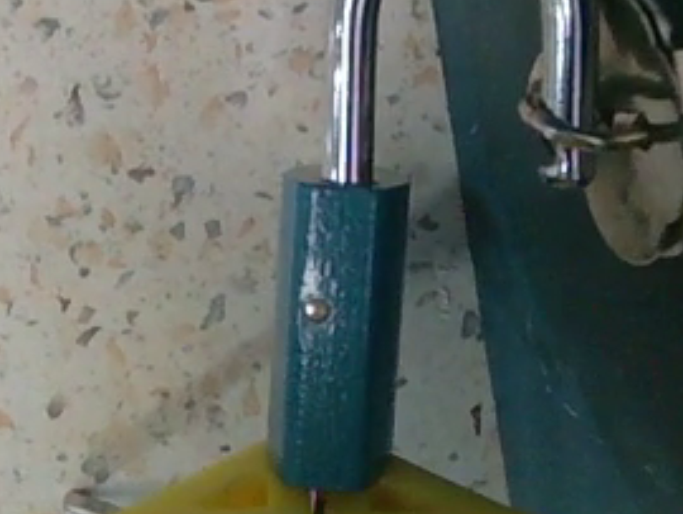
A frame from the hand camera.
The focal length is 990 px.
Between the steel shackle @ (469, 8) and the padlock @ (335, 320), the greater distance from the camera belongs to the steel shackle.
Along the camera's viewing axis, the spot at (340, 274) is 7.8 centimetres out.
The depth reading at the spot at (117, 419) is 11.8 centimetres.
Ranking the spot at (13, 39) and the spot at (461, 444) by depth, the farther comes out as the spot at (461, 444).
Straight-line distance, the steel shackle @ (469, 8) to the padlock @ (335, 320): 4.2 centimetres.
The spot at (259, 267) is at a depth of 11.8 centimetres.
